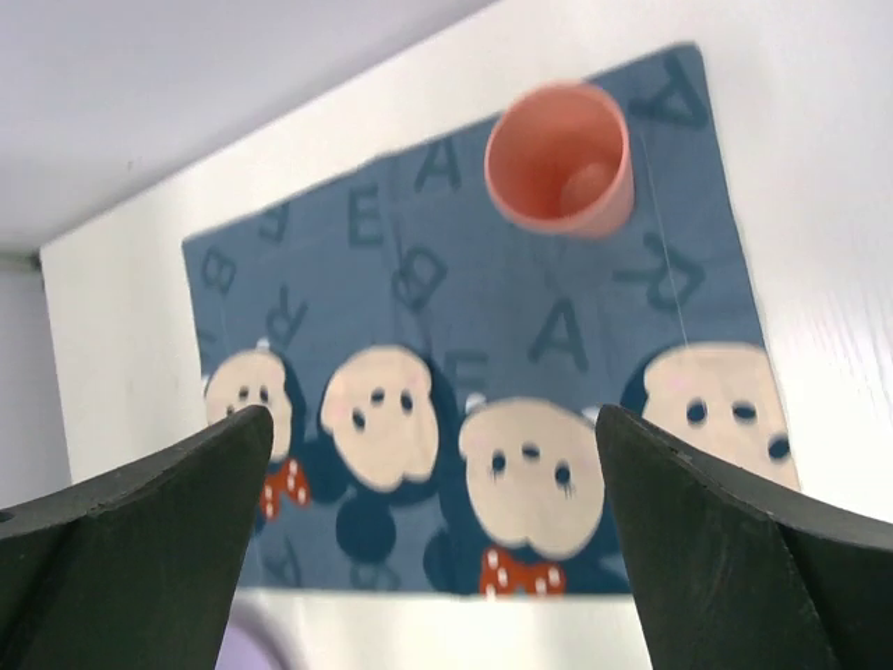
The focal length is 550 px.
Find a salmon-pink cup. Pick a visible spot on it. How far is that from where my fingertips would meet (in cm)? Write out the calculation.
Where the fingertips would meet: at (432, 414), depth: about 14.9 cm
Salmon-pink cup: at (556, 161), depth: about 40.7 cm
Forward = object depth - fingertip depth = 40.7 - 14.9 = 25.8 cm
Right of the fingertips: about 8.6 cm
Down from the fingertips: about -15.3 cm
Straight-line distance = sqrt(forward^2 + right^2 + down^2) = sqrt(25.8^2 + 8.6^2 + (-15.3)^2) = 31.2 cm
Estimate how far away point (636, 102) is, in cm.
42.6
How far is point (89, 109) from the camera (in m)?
0.532
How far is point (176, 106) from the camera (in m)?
0.551
